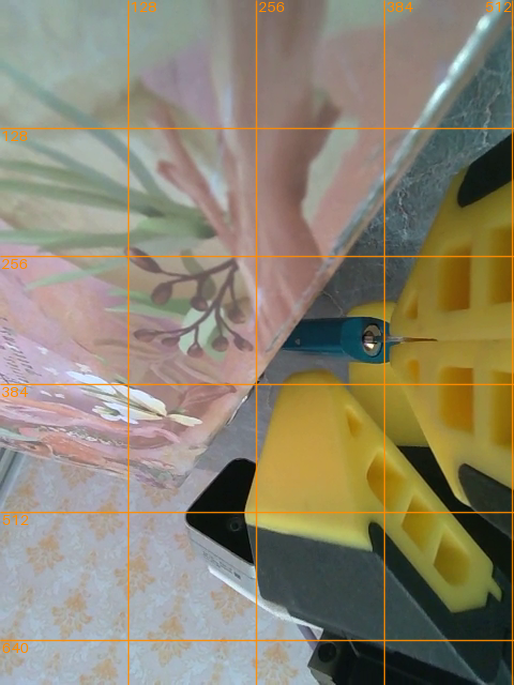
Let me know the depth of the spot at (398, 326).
The spot at (398, 326) appears at a camera distance of 3.3 inches.
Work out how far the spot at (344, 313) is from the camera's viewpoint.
The spot at (344, 313) has a depth from the camera of 7.8 inches.
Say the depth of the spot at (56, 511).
In this image, the depth of the spot at (56, 511) is roughly 25.4 inches.
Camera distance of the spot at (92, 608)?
In this image, the depth of the spot at (92, 608) is roughly 22.8 inches.
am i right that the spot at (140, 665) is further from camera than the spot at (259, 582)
yes
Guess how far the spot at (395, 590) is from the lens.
The depth at the spot at (395, 590) is 3.2 inches.
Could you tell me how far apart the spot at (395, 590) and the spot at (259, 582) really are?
The distance from the spot at (395, 590) to the spot at (259, 582) is 1.7 inches.
